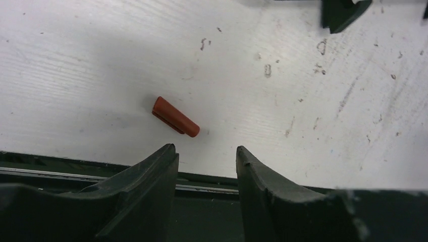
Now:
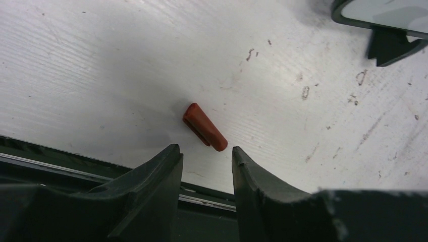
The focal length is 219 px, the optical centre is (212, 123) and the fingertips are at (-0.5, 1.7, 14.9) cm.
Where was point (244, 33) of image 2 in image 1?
[192, 26]
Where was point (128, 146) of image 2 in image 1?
[109, 144]
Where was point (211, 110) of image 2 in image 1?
[177, 101]
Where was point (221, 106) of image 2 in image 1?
[187, 96]
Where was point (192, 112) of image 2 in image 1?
[159, 105]
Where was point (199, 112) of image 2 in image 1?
[166, 104]
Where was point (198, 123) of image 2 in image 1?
[167, 115]
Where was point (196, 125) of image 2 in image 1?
[165, 116]
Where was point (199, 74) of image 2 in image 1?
[158, 70]
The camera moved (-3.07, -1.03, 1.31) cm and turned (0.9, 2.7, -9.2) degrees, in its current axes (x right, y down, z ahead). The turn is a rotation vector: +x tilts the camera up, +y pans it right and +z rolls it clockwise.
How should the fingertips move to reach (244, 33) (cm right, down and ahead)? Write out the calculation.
Match in image 1: (192, 26)
Lens distortion: small
Corrected for the turn = (192, 26) rotated by (-0.9, -2.7, 9.2) degrees = (197, 27)
Parallax in x = 197 − 244 = -47 px
Pixels from centre = 197 − 212 = -15 px
Depth = (focal length × move right − pixels from centre × move ahead) / parallax = (219 × (-3.07) − (-15) × 1.31) / (-47) = (-672.33 − (-19.65)) / (-47) = -652.68 / (-47) = 13.9 cm
Right of the camera = (x − centre x) × depth / focal length = (244 − 212) × 13.9 / 219 = 2.0 cm
Down from the camera = (y − centre y) × depth / focal length = (33 − 123) × 13.9 / 219 = -5.7 cm
Offset = (right, down, depth) − fingertips = (2.0, -5.7, 13.9) − (-0.5, 1.7, 14.9) = (2.5, -7.4, -1.0) cm
If I closed now, would that point be between the fingertips? no
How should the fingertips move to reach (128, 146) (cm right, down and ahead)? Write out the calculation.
Match in image 1: (109, 144)
Lens distortion: small
Corrected for the turn = (109, 144) rotated by (-0.9, -2.7, 9.2) degrees = (94, 130)
Parallax in x = 94 − 128 = -34 px
Pixels from centre = 94 − 212 = -118 px
Depth = (focal length × move right − pixels from centre × move ahead) / parallax = (219 × (-3.07) − (-118) × 1.31) / (-34) = (-672.33 − (-154.58)) / (-34) = -517.75 / (-34) = 15.2 cm
Right of the camera = (x − centre x) × depth / focal length = (128 − 212) × 15.2 / 219 = -5.8 cm
Down from the camera = (y − centre y) × depth / focal length = (146 − 123) × 15.2 / 219 = 1.6 cm
Offset = (right, down, depth) − fingertips = (-5.8, 1.6, 15.2) − (-0.5, 1.7, 14.9) = (-5.3, -0.1, 0.3) cm
If I closed now, would that point be between the fingertips? no
